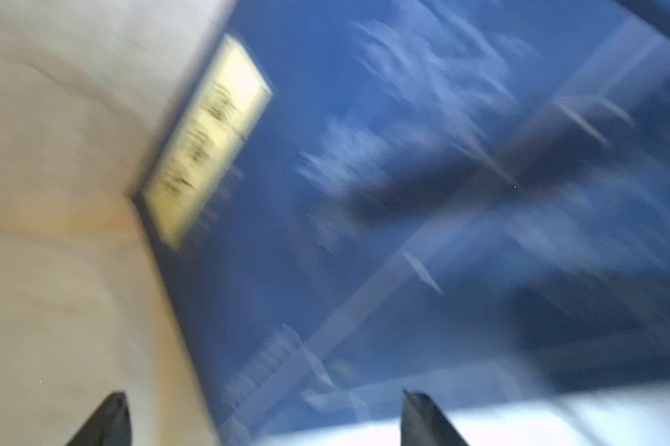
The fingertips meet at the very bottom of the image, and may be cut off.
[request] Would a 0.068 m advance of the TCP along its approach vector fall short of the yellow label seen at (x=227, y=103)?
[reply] yes
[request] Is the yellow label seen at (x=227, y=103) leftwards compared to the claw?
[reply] yes
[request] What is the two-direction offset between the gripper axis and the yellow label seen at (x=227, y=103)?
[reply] left by 0.018 m and up by 0.027 m
